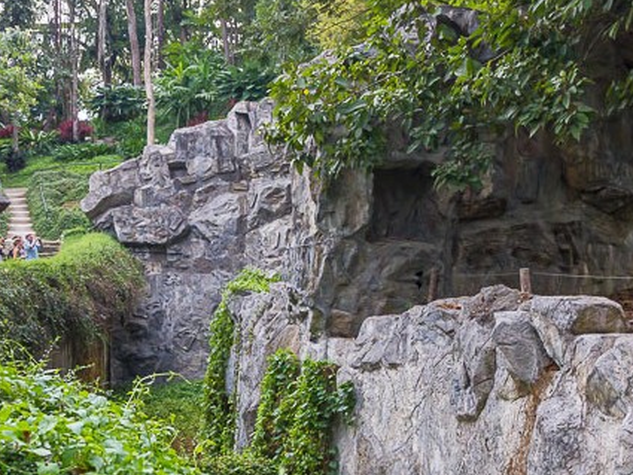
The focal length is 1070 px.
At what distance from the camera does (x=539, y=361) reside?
9120 millimetres

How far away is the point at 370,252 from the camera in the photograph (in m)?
14.8

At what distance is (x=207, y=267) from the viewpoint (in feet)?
84.9

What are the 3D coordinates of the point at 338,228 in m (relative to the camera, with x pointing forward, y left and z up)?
(14.57, -0.30, 0.12)

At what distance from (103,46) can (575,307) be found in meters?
30.2

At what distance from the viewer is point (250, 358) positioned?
54.7 ft

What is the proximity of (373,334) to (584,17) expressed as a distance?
434cm

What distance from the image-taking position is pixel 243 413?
1659 cm

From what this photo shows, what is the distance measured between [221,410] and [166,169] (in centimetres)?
904

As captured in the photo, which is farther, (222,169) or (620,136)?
(222,169)

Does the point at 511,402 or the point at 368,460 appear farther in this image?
the point at 368,460

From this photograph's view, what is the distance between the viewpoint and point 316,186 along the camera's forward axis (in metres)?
14.6

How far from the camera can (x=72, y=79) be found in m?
38.9

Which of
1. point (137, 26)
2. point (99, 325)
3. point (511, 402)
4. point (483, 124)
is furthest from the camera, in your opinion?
point (137, 26)

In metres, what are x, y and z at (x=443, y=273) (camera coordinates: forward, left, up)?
(15.02, -1.78, -0.51)

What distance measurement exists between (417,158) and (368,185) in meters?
0.79

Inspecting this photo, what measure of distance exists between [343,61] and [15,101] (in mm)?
14448

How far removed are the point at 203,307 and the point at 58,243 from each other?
695 centimetres

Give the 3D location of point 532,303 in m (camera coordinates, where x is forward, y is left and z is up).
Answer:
(9.39, -1.90, -0.58)

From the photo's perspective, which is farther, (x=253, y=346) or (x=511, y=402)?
(x=253, y=346)

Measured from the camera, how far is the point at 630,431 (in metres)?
7.70

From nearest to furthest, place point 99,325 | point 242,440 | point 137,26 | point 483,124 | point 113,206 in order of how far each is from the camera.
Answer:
point 483,124 → point 242,440 → point 99,325 → point 113,206 → point 137,26

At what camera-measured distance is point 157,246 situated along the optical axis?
2590 centimetres
